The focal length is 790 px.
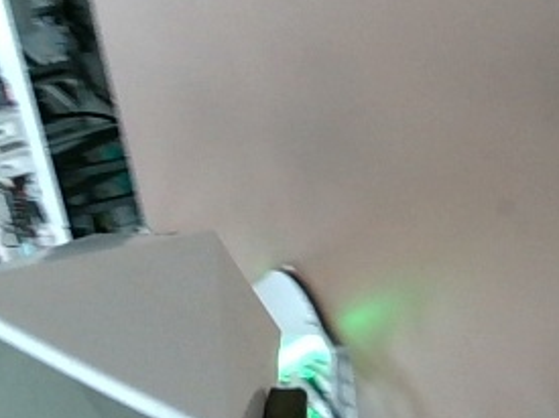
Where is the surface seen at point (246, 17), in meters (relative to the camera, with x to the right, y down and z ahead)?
(-0.039, -0.234, 0.940)

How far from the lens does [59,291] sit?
15.5 centimetres

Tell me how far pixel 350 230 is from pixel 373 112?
172mm

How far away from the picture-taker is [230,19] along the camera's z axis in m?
0.985

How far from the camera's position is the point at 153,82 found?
1353 mm

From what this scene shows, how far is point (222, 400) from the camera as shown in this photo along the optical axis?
0.136 metres

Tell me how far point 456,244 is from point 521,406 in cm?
15.8

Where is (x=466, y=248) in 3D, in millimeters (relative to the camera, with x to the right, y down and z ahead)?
(169, 35, 708)

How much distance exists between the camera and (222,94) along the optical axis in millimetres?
1090

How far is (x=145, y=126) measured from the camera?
58.33 inches

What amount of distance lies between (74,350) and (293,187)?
0.856 metres

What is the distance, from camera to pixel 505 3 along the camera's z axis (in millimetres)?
558

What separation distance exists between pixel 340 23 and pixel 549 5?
0.907ft

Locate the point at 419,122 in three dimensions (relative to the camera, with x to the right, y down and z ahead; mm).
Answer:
(127, -79, 704)

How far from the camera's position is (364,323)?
945 millimetres

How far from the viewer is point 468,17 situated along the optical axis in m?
0.596
